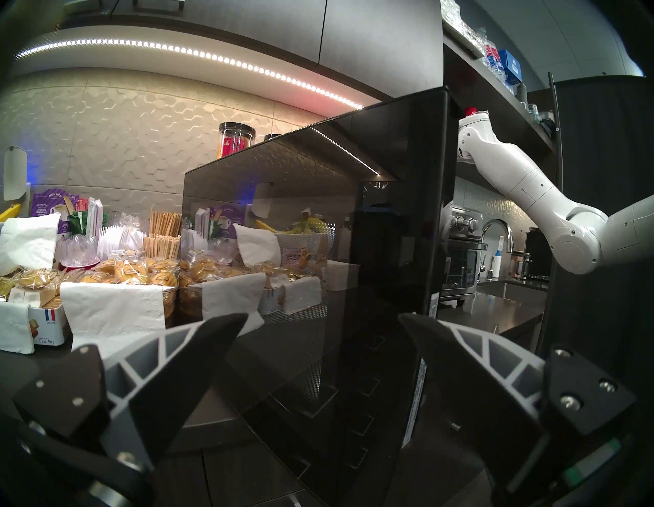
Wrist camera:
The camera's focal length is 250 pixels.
- distance from camera to pixel (137, 314): 0.362 m
- pixel (151, 110) distance from lens: 0.645 m
- distance camera to pixel (494, 369): 0.066 m
- point-to-point distance pixel (142, 253)–pixel (151, 110): 0.449 m
- 3D distance between pixel (137, 314) and pixel (494, 369): 0.464 m
